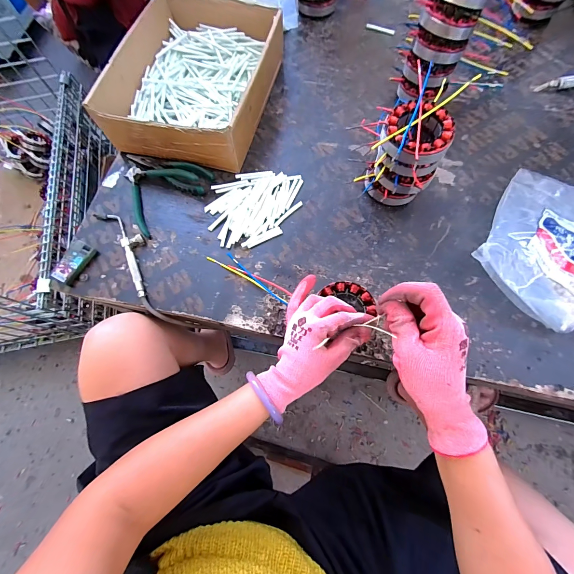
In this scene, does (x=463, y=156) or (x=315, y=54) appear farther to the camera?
(x=315, y=54)

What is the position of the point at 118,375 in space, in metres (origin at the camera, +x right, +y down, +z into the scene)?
(-0.206, 0.108, 0.354)

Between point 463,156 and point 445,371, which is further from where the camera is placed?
point 463,156

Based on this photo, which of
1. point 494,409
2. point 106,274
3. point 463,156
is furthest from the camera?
point 494,409

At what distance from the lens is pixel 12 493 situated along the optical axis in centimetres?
86.1

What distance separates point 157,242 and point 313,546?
47.6cm

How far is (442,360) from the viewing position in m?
0.243

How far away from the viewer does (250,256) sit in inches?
17.68

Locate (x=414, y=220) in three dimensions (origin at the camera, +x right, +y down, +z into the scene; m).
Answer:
(0.204, -0.106, 0.464)

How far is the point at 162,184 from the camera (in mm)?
489

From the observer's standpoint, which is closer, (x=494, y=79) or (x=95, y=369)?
(x=95, y=369)

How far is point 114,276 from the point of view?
1.454ft

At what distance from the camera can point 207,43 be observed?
0.556 m

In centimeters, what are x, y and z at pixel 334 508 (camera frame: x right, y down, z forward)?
(7.3, 34.0, 44.4)

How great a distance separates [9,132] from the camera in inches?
38.83

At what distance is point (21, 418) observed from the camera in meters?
0.925

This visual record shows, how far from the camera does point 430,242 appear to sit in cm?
45.0

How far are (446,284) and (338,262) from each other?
0.523 feet

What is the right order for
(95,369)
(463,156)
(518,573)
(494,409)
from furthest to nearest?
(494,409)
(463,156)
(95,369)
(518,573)

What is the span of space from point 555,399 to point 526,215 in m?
0.253

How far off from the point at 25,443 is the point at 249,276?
3.311 ft

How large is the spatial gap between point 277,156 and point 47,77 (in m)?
0.927

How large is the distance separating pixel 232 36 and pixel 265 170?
293 mm
